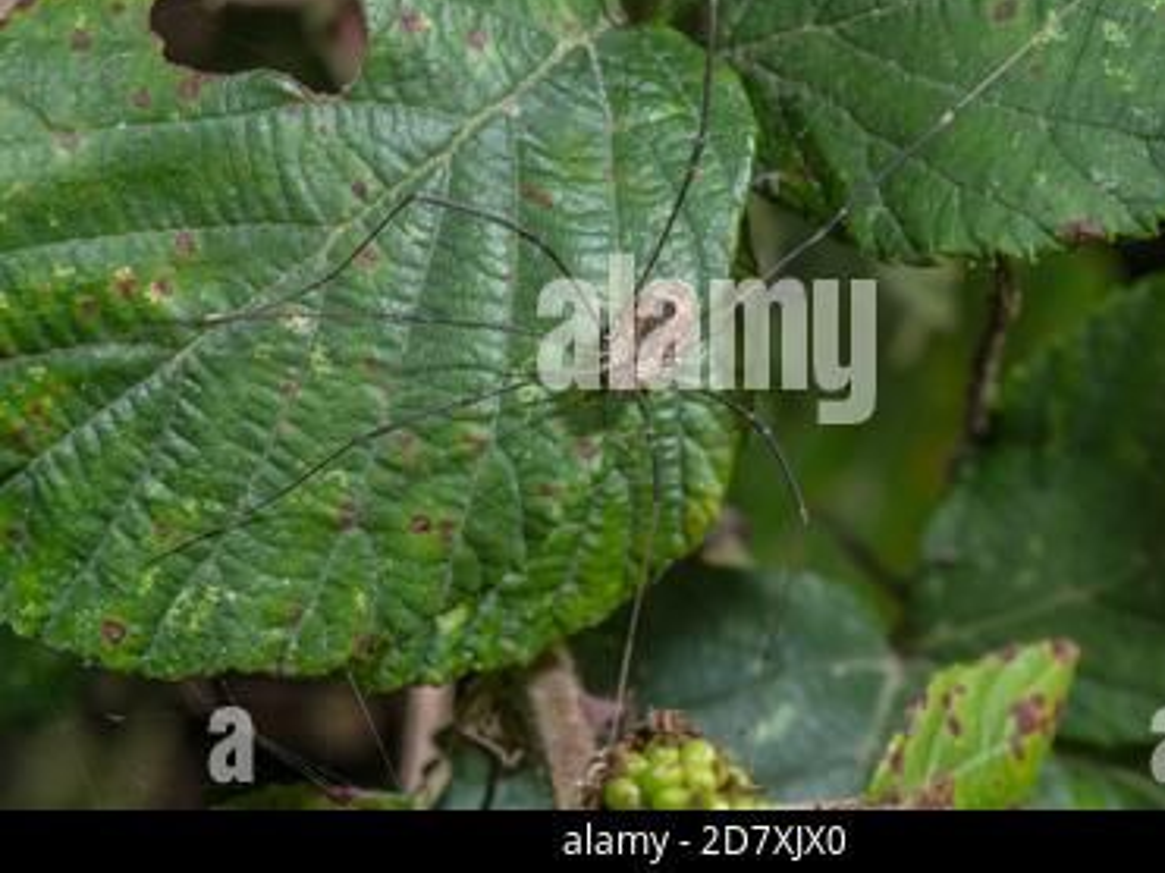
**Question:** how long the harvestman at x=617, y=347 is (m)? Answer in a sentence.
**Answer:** Measured along its longest side, the harvestman at x=617, y=347 is about 0.074 metres.

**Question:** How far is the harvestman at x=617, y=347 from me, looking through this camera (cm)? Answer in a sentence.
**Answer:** From the viewpoint of this photo, the harvestman at x=617, y=347 is 19.1 centimetres away.

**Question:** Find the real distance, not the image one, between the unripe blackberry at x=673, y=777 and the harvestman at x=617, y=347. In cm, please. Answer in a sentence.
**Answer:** distance from the unripe blackberry at x=673, y=777 to the harvestman at x=617, y=347 is roughly 3.0 centimetres

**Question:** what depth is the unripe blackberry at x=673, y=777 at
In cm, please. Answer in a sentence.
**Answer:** From the viewpoint of this photo, the unripe blackberry at x=673, y=777 is 19.2 centimetres away.

